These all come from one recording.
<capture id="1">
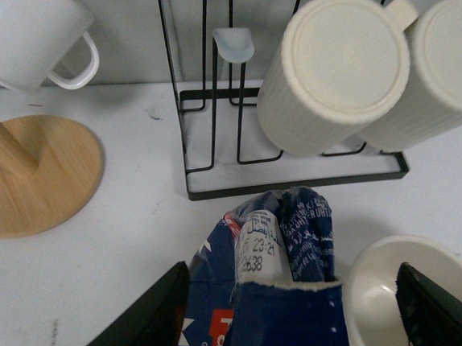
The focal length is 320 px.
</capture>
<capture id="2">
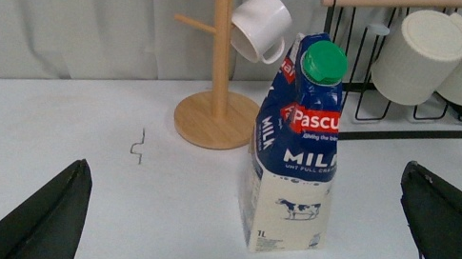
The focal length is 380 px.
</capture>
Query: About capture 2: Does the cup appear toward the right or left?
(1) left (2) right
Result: (2)
